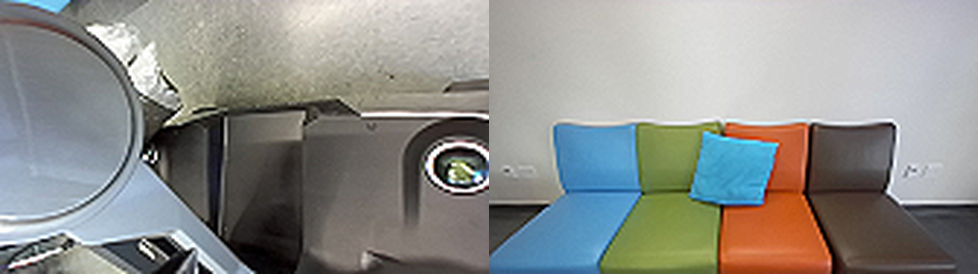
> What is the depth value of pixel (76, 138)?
0.183 m
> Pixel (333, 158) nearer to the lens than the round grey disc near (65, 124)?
no
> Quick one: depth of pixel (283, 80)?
0.671 m
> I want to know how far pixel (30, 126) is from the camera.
0.163 m
